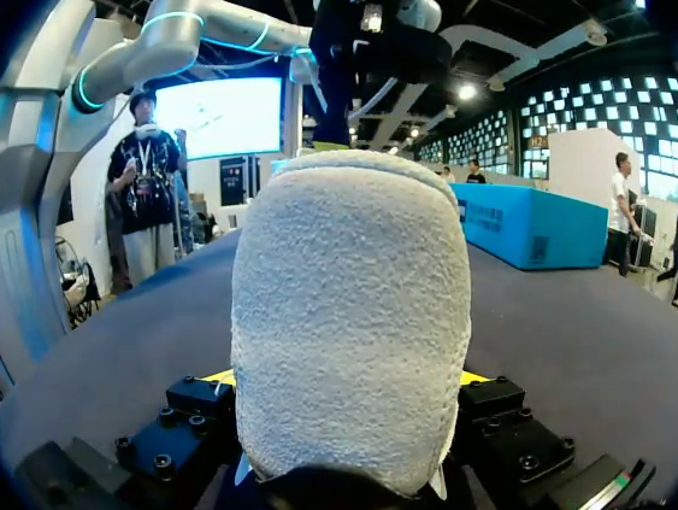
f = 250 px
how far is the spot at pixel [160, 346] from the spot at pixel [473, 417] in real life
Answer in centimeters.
That's roughly 23.5 centimeters.
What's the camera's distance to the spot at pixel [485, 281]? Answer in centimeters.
It's 31.2 centimeters away.
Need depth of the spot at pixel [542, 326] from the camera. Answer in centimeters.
It's about 18.9 centimeters away.
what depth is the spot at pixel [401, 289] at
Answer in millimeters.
About 53 millimeters from the camera.
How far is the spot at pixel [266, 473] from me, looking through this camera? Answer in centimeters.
Around 4.4 centimeters.
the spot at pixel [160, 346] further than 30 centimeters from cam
no
